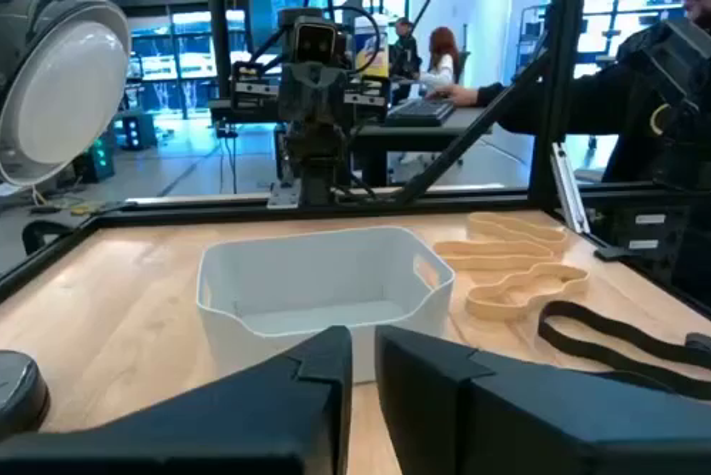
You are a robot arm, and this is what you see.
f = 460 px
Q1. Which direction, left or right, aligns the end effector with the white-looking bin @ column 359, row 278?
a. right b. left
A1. a. right

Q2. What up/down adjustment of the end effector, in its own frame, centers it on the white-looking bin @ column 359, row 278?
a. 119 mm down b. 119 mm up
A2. a. 119 mm down

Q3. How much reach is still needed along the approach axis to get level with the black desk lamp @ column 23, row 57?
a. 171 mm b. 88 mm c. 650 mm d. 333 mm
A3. a. 171 mm

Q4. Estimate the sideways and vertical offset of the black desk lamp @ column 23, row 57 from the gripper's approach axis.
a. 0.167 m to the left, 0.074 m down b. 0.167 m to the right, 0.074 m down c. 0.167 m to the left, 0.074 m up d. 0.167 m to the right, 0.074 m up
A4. c. 0.167 m to the left, 0.074 m up

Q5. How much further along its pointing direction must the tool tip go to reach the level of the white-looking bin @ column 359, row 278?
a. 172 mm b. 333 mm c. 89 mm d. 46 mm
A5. b. 333 mm

